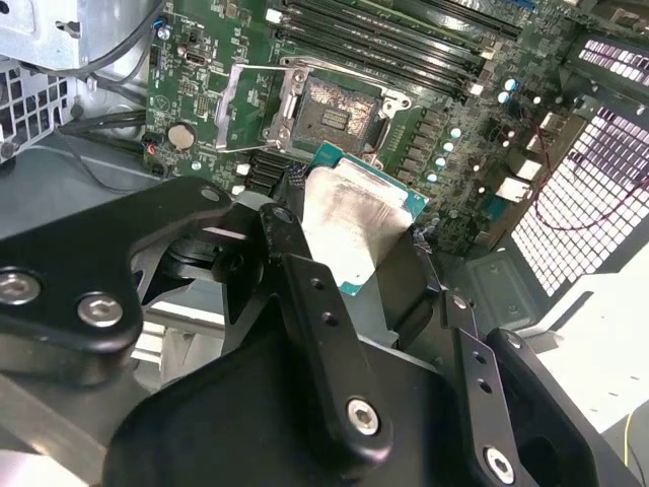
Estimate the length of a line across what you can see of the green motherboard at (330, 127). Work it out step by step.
Real size ≈ 30.1 cm
Opposite edges: (147, 127), (529, 127)
Size in the image = 529 - 147 = 382 px
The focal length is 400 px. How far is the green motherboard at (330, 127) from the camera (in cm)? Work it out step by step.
Depth = focal length * real size / size in the image = 400 * 30.1 / 382 = 31.5 cm
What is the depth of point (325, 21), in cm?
27.2
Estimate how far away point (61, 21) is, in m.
0.206
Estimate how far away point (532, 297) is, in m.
0.281
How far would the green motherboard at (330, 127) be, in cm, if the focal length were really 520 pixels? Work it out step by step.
Depth = focal length * real size / size in the image = 520 * 30.1 / 382 = 41.0 cm
